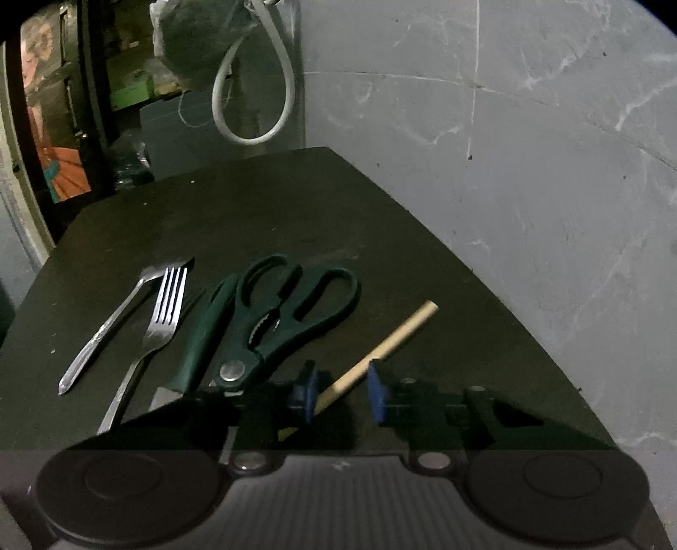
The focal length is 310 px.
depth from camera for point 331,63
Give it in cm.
roughly 37.9 centimetres
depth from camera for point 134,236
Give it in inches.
roughly 11.7 inches
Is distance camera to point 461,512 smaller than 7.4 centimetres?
yes
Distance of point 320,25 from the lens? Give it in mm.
roughly 367 millimetres
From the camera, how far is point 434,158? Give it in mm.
roughly 242 millimetres
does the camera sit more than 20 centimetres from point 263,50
yes
